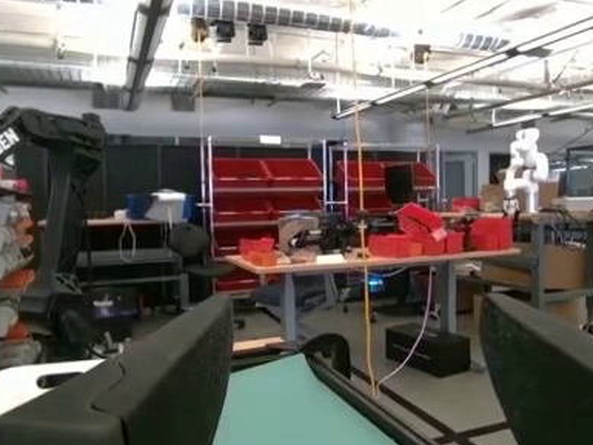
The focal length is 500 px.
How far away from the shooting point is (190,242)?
365.6 centimetres

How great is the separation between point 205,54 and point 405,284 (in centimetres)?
261.1

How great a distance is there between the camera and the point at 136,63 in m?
3.707

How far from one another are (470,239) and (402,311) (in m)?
1.081

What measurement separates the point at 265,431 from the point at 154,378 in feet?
1.911

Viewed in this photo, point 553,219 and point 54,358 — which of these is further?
point 553,219

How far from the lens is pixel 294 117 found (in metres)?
4.919

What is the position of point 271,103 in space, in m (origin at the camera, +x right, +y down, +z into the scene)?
(-0.236, -1.153, 4.878)

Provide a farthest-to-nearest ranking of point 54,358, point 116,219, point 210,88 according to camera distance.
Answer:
point 210,88 > point 116,219 > point 54,358

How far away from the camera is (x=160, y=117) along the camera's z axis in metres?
4.754

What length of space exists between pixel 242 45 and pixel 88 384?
472.4cm

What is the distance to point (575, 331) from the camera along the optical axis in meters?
0.082

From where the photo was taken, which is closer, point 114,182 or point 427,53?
point 114,182

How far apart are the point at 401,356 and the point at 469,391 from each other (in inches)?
21.41

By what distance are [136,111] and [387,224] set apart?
2821 mm

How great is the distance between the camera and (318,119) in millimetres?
4973

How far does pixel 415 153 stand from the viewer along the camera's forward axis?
487.8 centimetres

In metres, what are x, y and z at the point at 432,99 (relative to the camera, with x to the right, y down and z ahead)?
(1.344, -1.219, 4.921)

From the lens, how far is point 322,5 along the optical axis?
3946 millimetres

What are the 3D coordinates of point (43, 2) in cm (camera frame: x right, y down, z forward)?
(-168.0, -146.6, 334.9)

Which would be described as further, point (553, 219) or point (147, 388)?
point (553, 219)

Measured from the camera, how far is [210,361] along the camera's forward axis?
0.086 meters

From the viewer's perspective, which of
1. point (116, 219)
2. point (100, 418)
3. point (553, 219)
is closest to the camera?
point (100, 418)
